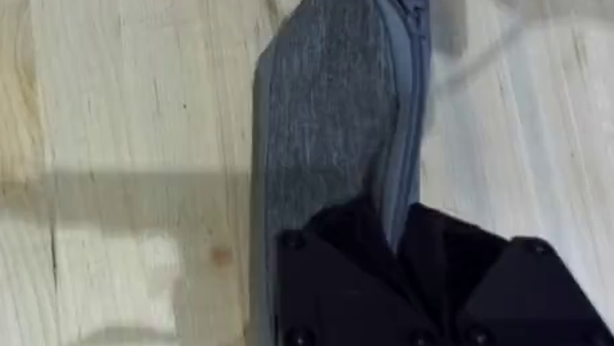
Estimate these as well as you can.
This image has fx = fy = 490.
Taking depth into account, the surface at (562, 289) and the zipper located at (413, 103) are 10 cm apart.
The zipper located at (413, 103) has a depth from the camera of 20 cm.
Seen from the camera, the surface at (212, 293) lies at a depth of 26 cm.
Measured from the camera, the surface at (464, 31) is 32 cm away.
